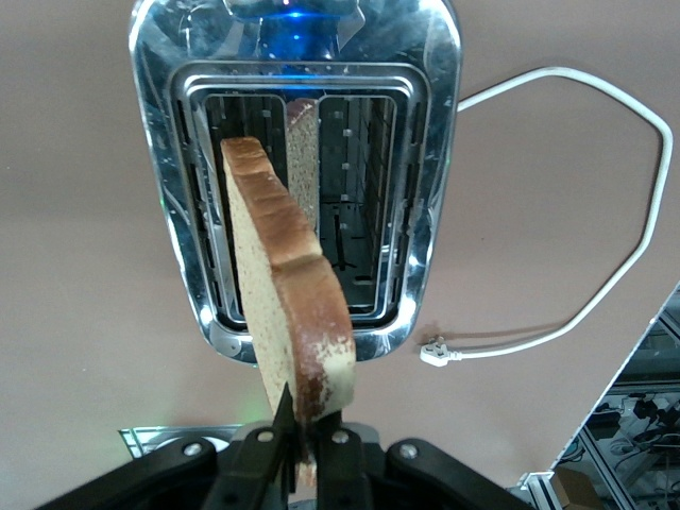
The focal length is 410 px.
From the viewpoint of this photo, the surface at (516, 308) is 0.53 meters away.
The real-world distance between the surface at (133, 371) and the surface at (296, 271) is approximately 0.53 meters.
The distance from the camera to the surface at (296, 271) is 0.13 meters.
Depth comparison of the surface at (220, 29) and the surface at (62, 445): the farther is the surface at (62, 445).
